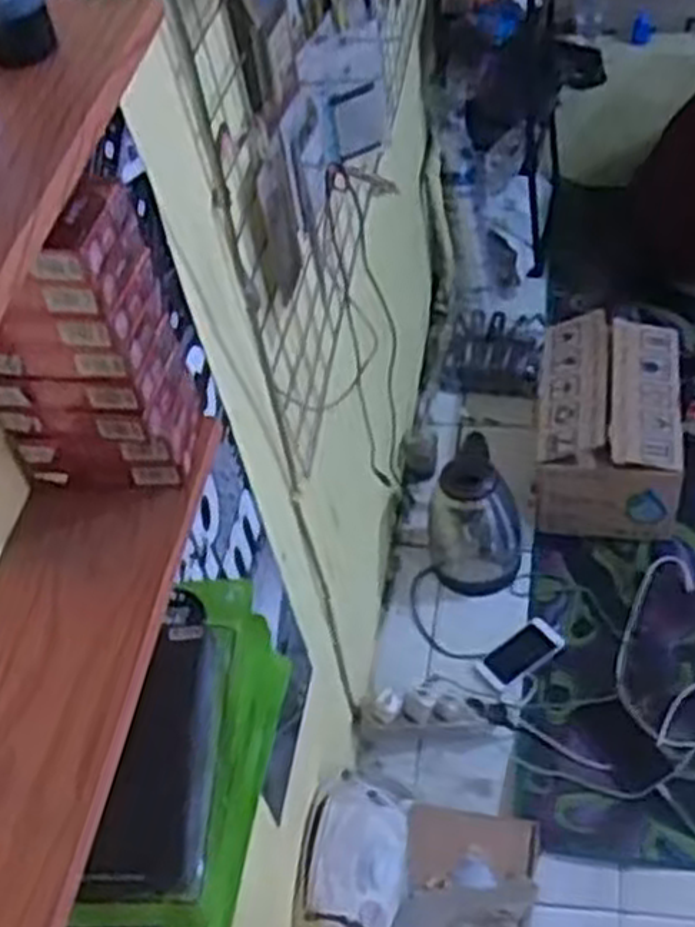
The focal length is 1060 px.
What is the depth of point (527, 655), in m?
1.657
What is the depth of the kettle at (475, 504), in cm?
174.2
